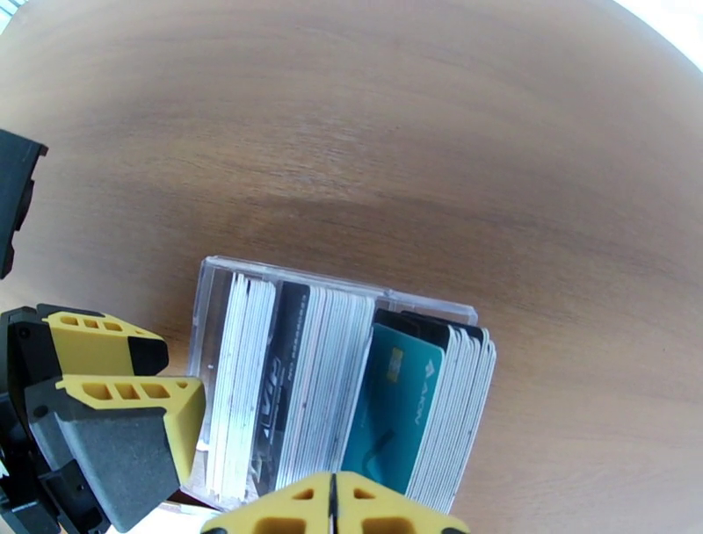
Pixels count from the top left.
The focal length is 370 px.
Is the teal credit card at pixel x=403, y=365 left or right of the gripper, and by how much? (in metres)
0.015 metres right

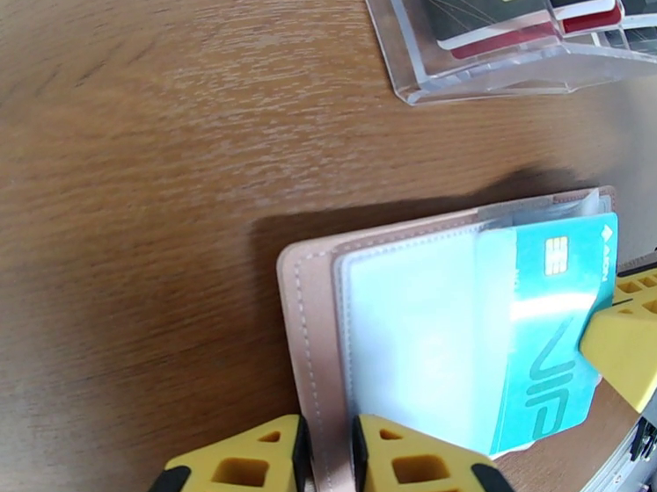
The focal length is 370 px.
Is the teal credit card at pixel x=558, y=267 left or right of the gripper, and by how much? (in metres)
0.061 metres right

